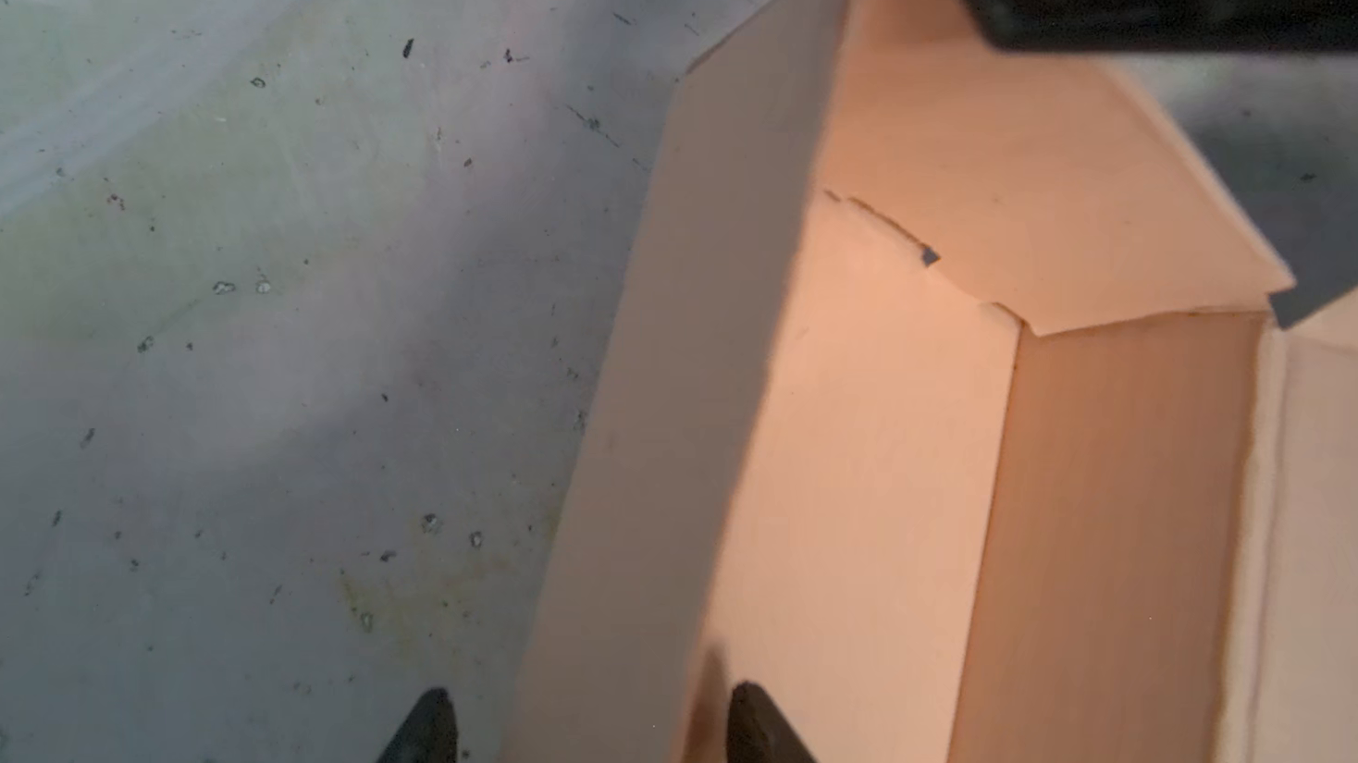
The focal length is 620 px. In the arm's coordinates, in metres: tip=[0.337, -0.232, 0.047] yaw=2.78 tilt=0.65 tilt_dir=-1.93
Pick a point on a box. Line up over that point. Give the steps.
Box: pixel (1082, 539)
Going straight down, the gripper lands at: (580, 642)
Error right in the image ~ 0.095 m
Error up in the image ~ 0.022 m
Image right, in the arm's axes = (cos(yaw), sin(yaw)) = (cos(2.78), sin(2.78)) = (-0.935, 0.354)
Image up, in the arm's axes = (-sin(yaw), cos(yaw)) = (-0.354, -0.935)
Move = error right * image right + error up * image up = 0.095 * (-0.935, 0.354) + 0.022 * (-0.354, -0.935) = (-0.097, 0.013) m
Goal = tip + move = (0.337, -0.232) + (-0.097, 0.013) = (0.240, -0.219) m
Distance to move = sqrt((-0.097)**2 + 0.013**2) = 0.098 m
Lined up before moving (within 0.02 m)? 0.098 >= 0.02, so no
